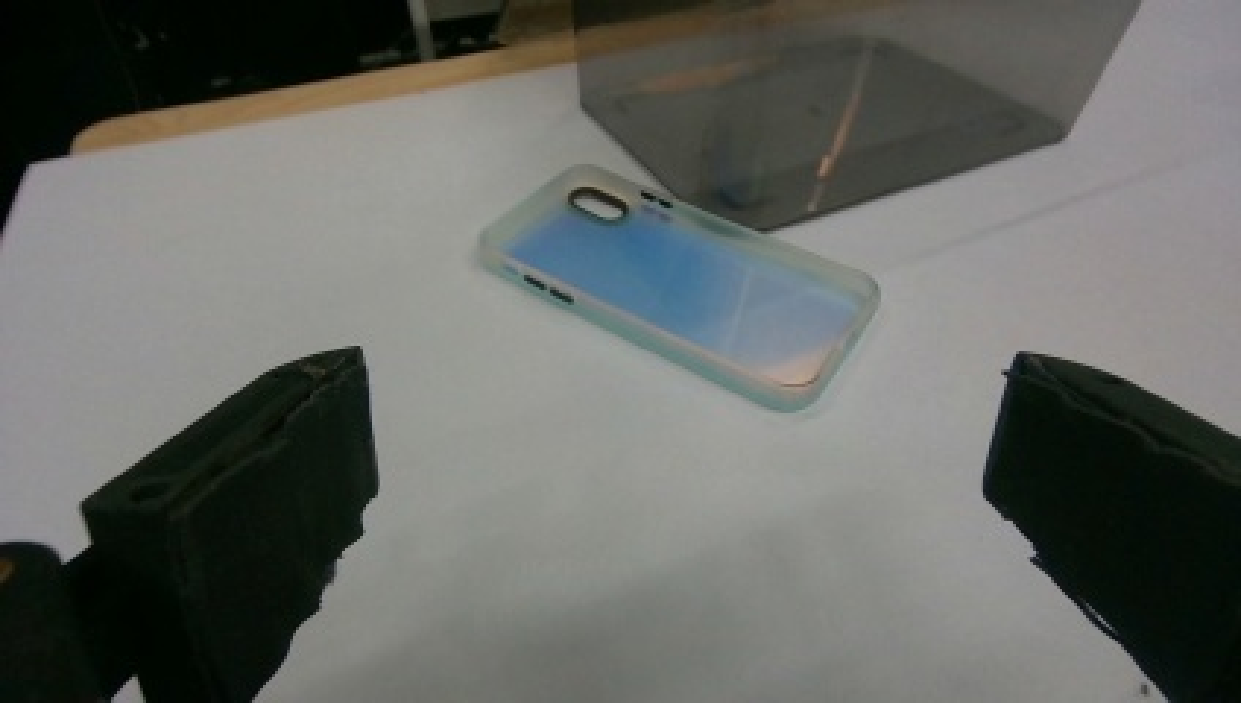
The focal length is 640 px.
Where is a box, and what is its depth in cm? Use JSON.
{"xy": [791, 106], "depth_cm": 23.3}
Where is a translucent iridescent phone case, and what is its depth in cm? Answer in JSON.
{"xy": [730, 300], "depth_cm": 24.2}
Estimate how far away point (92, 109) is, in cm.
108.8
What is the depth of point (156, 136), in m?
0.384
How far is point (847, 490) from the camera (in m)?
0.184
